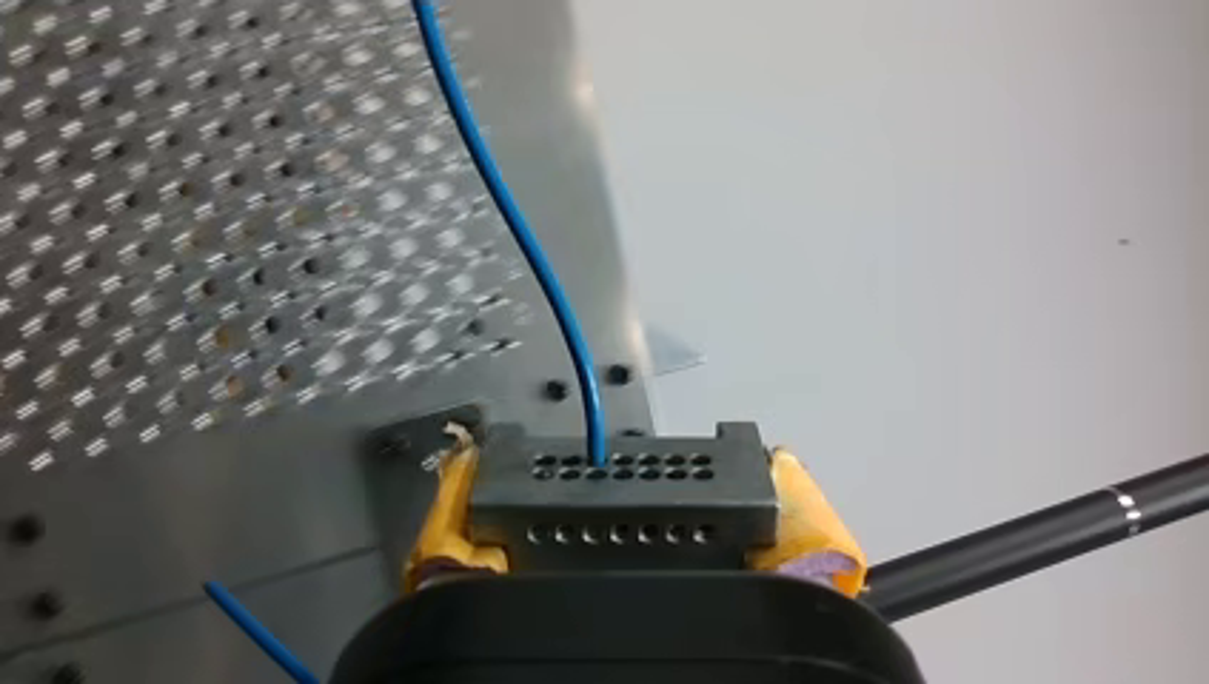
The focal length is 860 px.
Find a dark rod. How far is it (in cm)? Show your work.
Position in the image: (1042, 537)
Edge pixels: (1033, 514), (1051, 565)
Apparent size = sqrt((1051 - 1033)^2 + (565 - 514)^2) = 54 px
Real size ≈ 2.8 cm
Distance from the camera = focal length * real size / apparent size = 860 * 2.8 / 54 = 44.6 cm
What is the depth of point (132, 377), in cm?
34.2
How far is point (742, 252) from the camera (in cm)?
41.2
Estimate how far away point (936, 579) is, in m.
0.454
